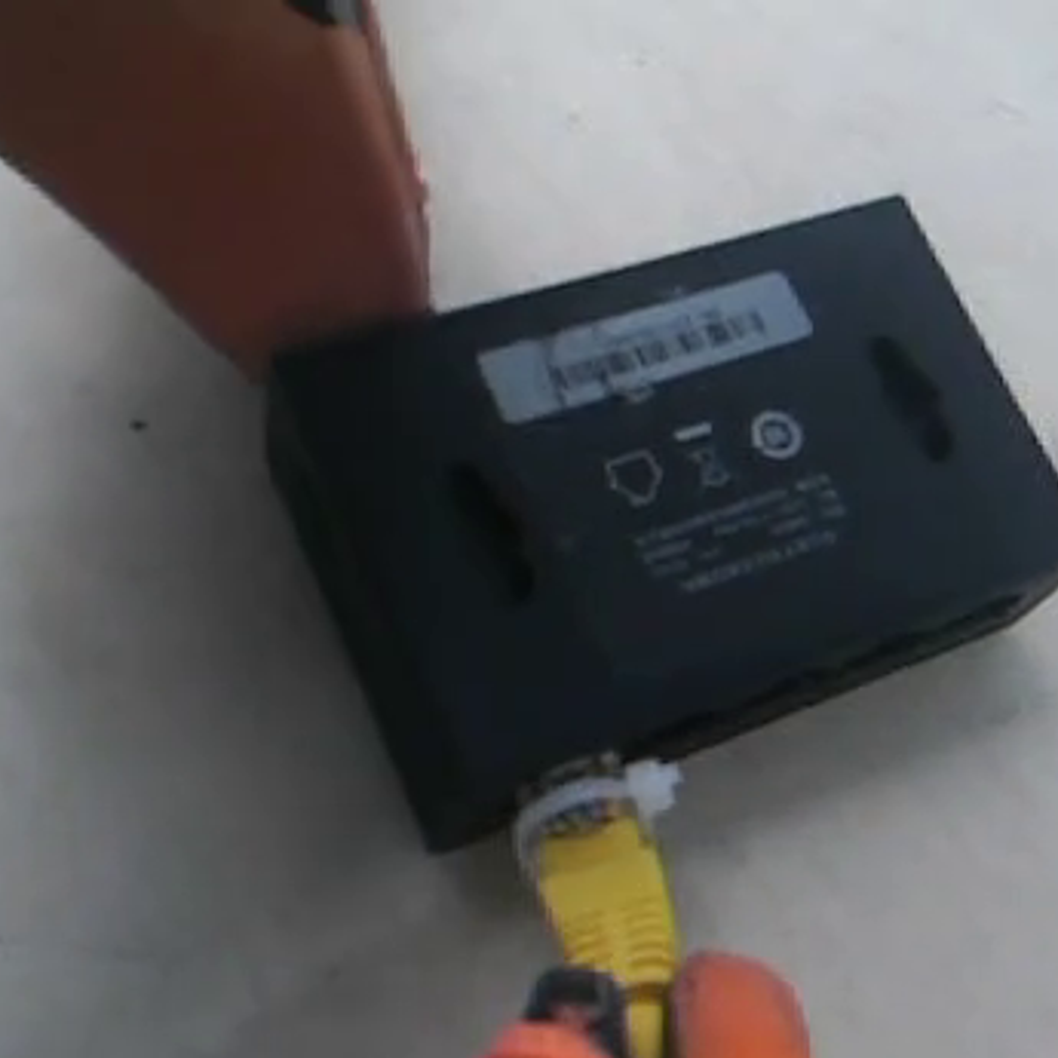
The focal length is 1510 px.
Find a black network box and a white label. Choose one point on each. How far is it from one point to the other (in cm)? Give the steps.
Black network box: pixel (645, 507), depth ~ 16.2 cm
White label: pixel (639, 351), depth ~ 16.9 cm
Offset across the image ~ 1.8 cm
Depth offset = 16.9 - 16.2 = 0.7 cm
Straight-line distance = sqrt(offset across the image**2 + depth offset**2) = sqrt(1.8**2 + 0.7**2) = 1.9 cm
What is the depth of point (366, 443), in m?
0.157
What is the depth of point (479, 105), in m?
0.206
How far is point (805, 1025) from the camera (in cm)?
17.0
